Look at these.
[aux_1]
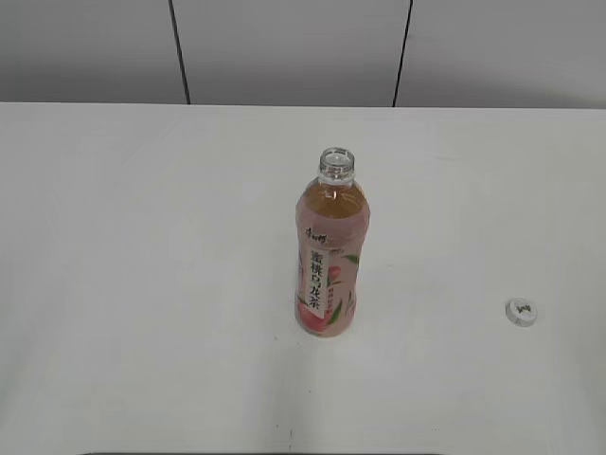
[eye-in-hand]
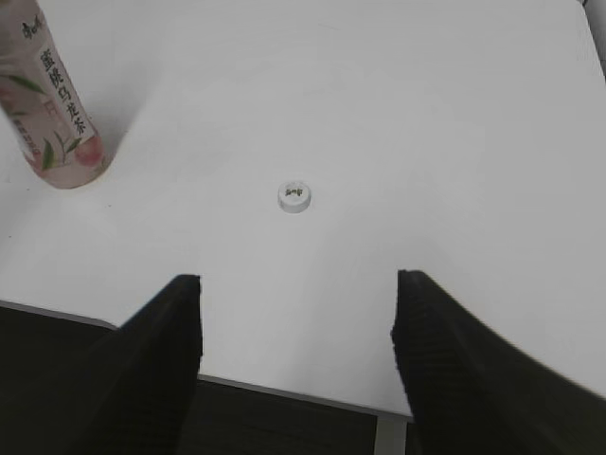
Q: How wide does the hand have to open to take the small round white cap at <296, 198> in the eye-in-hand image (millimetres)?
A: 30 millimeters
